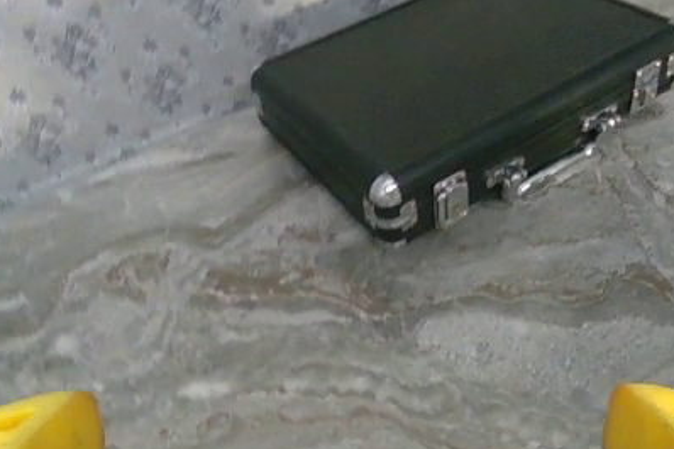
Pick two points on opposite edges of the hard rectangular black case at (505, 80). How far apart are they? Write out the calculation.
Actual span ~ 30.7 cm
Endpoints: (305, 166), (660, 15)
Span in the image = sqrt((660 - 305)**2 + (166 - 15)**2) = 386 px
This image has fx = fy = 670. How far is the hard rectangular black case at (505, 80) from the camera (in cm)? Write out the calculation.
Distance from the camera = focal length * actual span / span in the image = 670 * 30.7 / 386 = 53.3 cm
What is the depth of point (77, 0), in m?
0.527
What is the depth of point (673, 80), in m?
0.538
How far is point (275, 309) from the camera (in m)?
0.449
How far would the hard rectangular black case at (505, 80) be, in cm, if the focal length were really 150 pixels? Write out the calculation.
Distance from the camera = focal length * actual span / span in the image = 150 * 30.7 / 386 = 11.9 cm
